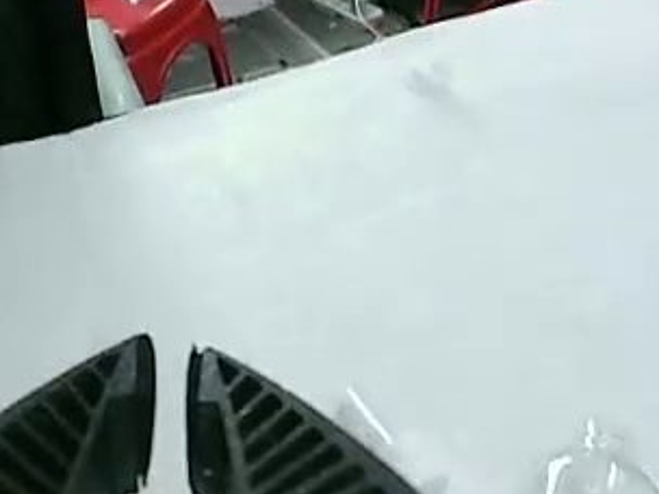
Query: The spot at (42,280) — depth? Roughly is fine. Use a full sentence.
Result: Measured from the camera, the spot at (42,280) is 16 in away.
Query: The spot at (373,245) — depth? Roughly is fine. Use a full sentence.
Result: Measured from the camera, the spot at (373,245) is 16 in away.
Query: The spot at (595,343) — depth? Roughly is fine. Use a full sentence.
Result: Measured from the camera, the spot at (595,343) is 14 in away.
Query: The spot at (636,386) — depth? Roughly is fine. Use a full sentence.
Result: Measured from the camera, the spot at (636,386) is 14 in away.
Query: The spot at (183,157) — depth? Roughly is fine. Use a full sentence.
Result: Measured from the camera, the spot at (183,157) is 18 in away.
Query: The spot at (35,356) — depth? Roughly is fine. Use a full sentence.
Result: Measured from the camera, the spot at (35,356) is 14 in away.
